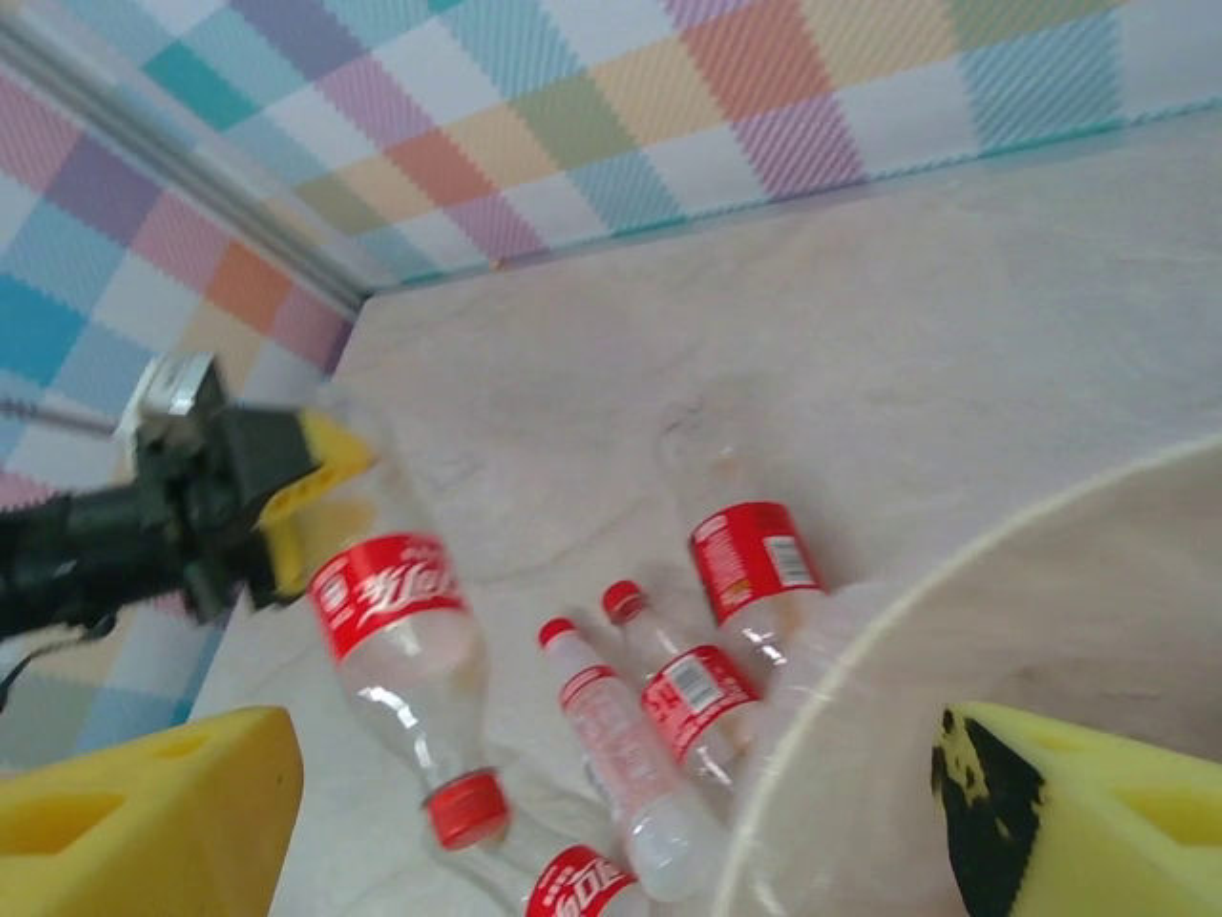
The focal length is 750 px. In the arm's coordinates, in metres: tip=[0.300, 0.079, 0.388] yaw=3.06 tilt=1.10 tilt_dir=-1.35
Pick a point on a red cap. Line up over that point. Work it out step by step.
Red cap: at (468, 810)
Where the gripper would land: (831, 819)
Error right in the picture ≈ -0.157 m
Error up in the picture ≈ 0.019 m
Picture right, in the arm's axes = (cos(yaw), sin(yaw)) = (cos(3.06), sin(3.06)) = (-0.997, 0.082)
Picture up, in the arm's axes = (-sin(yaw), cos(yaw)) = (-0.082, -0.997)
Move = error right · picture right + error up · picture up = -0.157 · (-0.997, 0.082) + 0.019 · (-0.082, -0.997) = (0.155, -0.032) m
Goal = tip + move = (0.300, 0.079) + (0.155, -0.032) = (0.455, 0.047) m
Length of the move = √(0.155² + (-0.032)²) = 0.158 m
Lined up before the move (within 0.02 m)? 0.158 ≥ 0.02, so no
